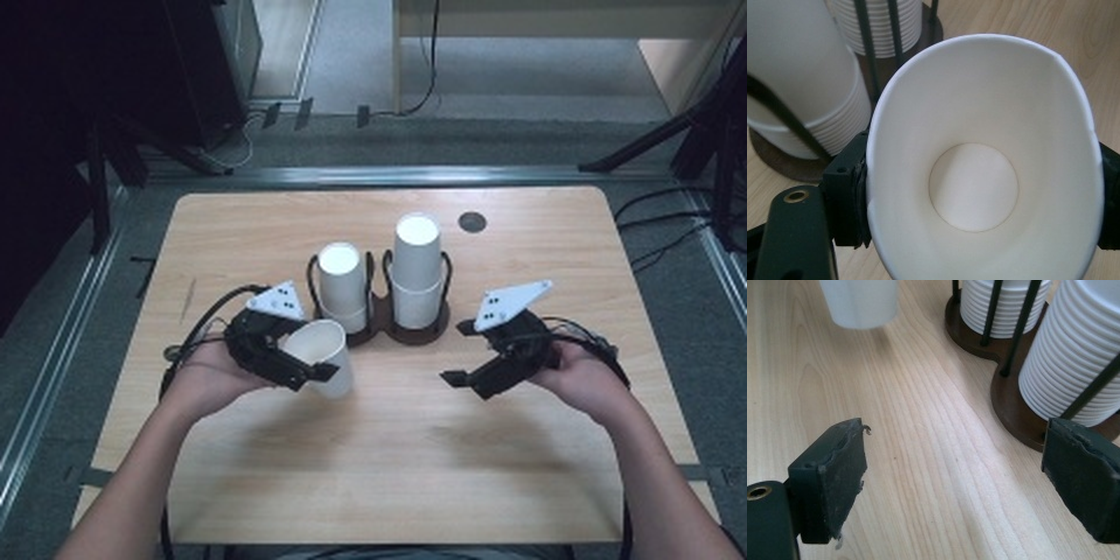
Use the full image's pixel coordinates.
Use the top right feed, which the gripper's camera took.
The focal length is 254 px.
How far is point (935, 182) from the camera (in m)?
0.151
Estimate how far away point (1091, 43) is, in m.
0.276
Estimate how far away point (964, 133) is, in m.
0.139
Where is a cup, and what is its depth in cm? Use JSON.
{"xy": [977, 193], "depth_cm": 14.5}
